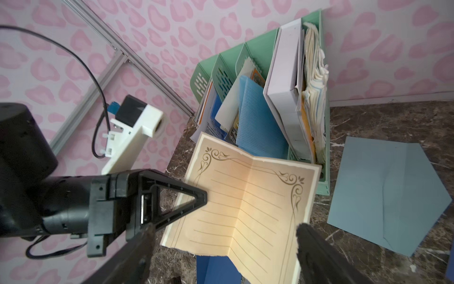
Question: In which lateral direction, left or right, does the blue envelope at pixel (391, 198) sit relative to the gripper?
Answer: right

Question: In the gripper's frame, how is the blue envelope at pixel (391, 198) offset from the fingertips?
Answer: 34.5 cm to the right, 15.7 cm down and 18.7 cm forward

